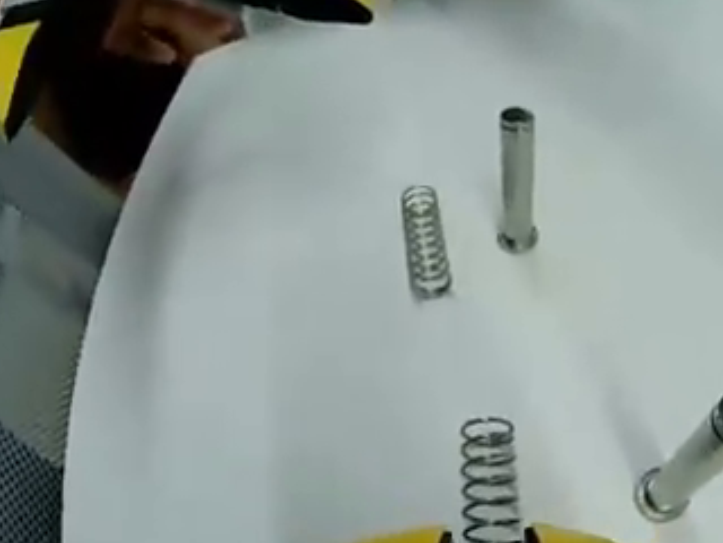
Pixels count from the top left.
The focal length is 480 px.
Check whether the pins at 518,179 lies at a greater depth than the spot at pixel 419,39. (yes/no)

no

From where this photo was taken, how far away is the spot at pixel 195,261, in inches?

9.0 in

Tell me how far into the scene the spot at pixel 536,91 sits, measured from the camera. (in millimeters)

268 mm

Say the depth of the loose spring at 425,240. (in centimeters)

19.0 cm

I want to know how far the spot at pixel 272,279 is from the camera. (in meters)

0.204 m

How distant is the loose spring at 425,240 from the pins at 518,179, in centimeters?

4.7 cm

